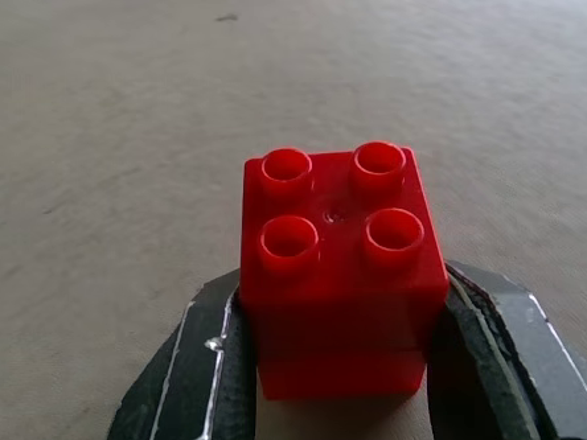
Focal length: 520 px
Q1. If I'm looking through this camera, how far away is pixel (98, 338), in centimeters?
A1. 11.6

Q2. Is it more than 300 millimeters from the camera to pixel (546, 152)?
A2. Nope.

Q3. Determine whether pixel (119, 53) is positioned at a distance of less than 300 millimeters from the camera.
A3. Yep.

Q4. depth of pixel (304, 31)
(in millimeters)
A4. 193

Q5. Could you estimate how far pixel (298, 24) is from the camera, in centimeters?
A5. 19.7

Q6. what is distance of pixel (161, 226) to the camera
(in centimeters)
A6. 13.6

